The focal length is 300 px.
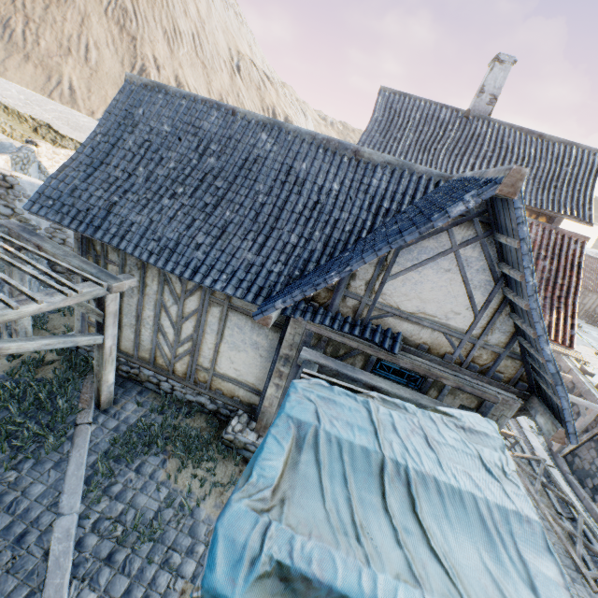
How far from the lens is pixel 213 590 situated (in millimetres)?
2078

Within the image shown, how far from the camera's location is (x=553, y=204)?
12.4 meters

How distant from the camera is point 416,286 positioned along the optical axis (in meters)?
4.90

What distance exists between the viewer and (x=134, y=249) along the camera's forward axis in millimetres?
5672

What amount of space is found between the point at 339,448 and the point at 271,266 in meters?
3.41

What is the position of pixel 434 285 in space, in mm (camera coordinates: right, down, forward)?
(2180, -219, 4828)

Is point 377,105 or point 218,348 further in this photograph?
point 377,105

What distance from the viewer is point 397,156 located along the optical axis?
12992 mm

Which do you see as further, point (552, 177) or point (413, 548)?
point (552, 177)

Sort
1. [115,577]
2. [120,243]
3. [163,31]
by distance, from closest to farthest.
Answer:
[115,577] → [120,243] → [163,31]

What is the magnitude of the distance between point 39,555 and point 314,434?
4342mm

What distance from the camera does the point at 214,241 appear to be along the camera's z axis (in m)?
5.86

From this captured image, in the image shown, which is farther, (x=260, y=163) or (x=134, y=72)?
(x=134, y=72)

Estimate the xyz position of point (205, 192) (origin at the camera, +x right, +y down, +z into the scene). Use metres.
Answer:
(-1.96, -2.24, 6.25)

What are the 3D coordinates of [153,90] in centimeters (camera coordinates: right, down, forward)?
(-335, -481, 689)

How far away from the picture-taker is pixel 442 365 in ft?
17.1

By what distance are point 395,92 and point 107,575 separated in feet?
60.0

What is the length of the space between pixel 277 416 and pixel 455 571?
2159mm

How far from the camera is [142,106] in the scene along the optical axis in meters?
6.83

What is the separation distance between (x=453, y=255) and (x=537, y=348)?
5.60 feet

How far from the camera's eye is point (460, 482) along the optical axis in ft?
11.3

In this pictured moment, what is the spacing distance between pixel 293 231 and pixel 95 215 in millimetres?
3916

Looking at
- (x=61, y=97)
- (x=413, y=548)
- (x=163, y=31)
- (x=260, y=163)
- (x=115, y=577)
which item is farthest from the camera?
(x=163, y=31)
